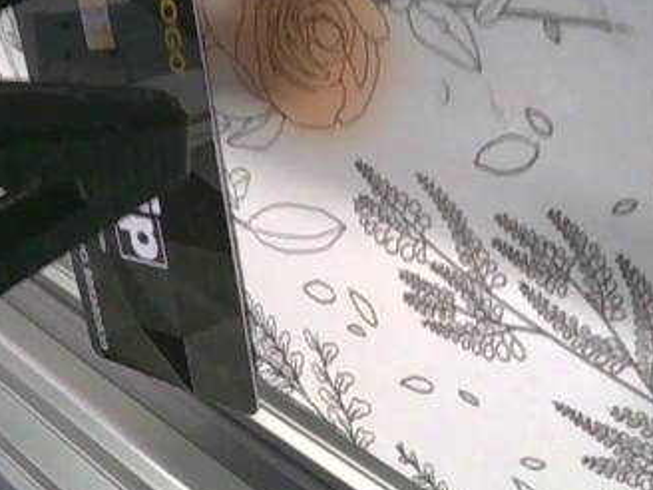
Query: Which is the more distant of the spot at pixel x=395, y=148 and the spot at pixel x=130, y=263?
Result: the spot at pixel x=130, y=263
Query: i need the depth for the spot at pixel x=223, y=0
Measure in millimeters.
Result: about 131 mm
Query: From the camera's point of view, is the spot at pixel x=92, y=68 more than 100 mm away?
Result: yep
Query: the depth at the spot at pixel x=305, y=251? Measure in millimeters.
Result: about 138 mm
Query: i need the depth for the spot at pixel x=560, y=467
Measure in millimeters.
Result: about 121 mm
